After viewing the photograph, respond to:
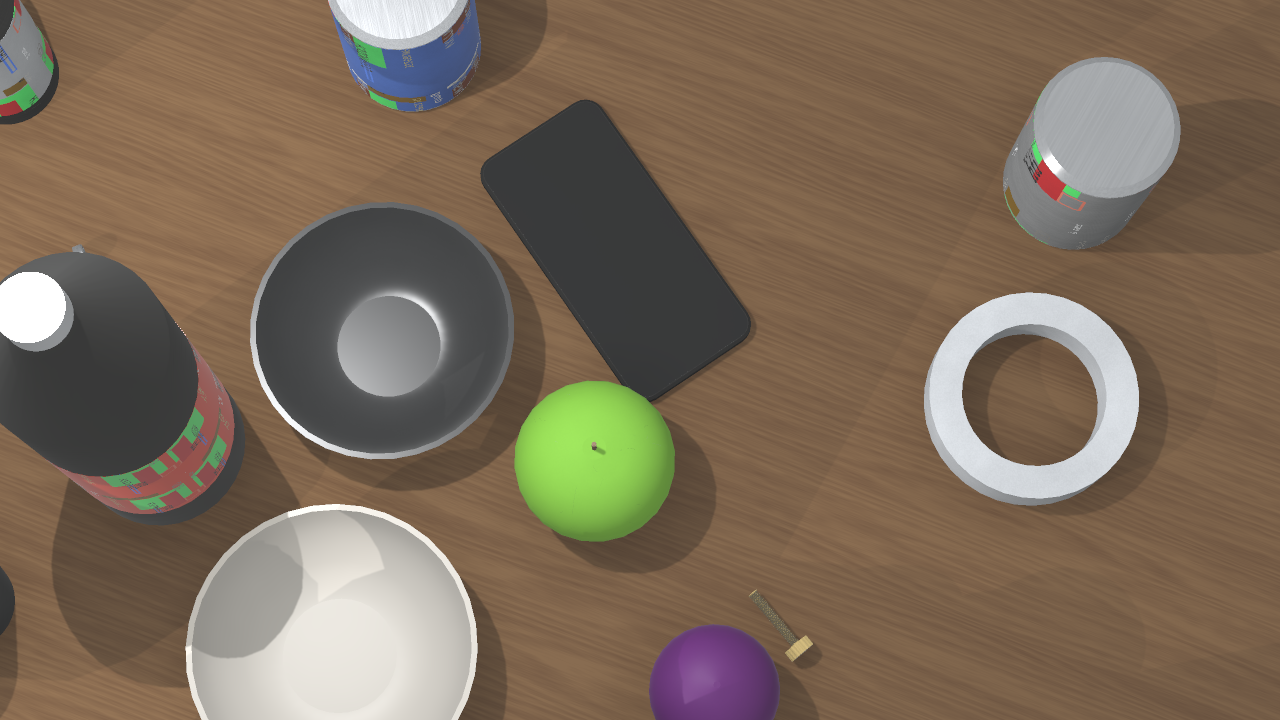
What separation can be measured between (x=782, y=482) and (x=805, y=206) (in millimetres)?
152

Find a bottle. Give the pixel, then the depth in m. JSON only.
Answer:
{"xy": [114, 390], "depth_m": 1.078}

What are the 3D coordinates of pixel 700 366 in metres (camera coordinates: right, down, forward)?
(0.032, 0.003, 1.334)

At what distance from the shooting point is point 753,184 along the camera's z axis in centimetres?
136.3

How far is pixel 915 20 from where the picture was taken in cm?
138.4

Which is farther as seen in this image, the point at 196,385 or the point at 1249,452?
the point at 1249,452

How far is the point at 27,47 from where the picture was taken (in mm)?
1302

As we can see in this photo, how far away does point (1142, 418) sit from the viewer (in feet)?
4.389

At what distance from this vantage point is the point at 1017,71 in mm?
1378

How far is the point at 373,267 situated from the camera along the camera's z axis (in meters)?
1.341

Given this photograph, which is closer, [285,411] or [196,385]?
[196,385]

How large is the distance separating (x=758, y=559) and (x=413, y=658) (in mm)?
188

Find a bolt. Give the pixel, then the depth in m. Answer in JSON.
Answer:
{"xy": [781, 627], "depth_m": 1.303}

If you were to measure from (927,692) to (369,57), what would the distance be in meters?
0.438

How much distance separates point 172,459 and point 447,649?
18.8 cm

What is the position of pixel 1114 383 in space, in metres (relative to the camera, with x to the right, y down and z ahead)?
(0.249, 0.012, 1.317)

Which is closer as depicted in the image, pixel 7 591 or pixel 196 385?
pixel 196 385

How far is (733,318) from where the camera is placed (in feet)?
4.391

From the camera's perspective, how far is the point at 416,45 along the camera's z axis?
1.266 m
